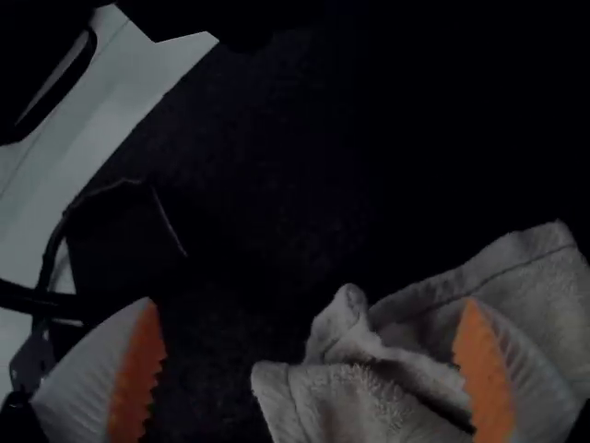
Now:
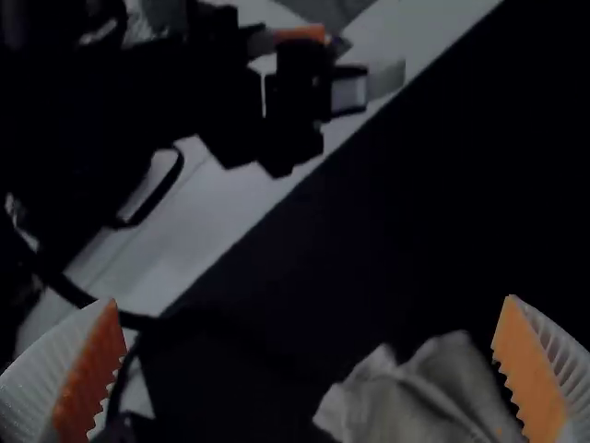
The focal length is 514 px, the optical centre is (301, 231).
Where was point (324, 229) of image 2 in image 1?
[295, 65]
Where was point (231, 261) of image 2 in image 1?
[166, 119]
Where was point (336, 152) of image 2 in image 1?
out of view
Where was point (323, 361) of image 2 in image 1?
[291, 275]
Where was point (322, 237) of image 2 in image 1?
[291, 77]
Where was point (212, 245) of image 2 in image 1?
[146, 100]
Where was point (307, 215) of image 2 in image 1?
[270, 47]
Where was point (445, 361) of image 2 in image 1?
[504, 300]
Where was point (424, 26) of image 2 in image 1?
out of view
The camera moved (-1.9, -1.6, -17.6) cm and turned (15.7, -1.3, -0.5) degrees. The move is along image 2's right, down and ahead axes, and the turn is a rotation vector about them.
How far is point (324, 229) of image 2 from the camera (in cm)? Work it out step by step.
In image 1: (295, 65)
Lens distortion: too large to triangulate
Depth by eye ≈ 50.7 cm
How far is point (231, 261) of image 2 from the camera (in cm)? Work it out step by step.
In image 1: (166, 119)
Lens distortion: too large to triangulate
Depth by eye ≈ 56.6 cm
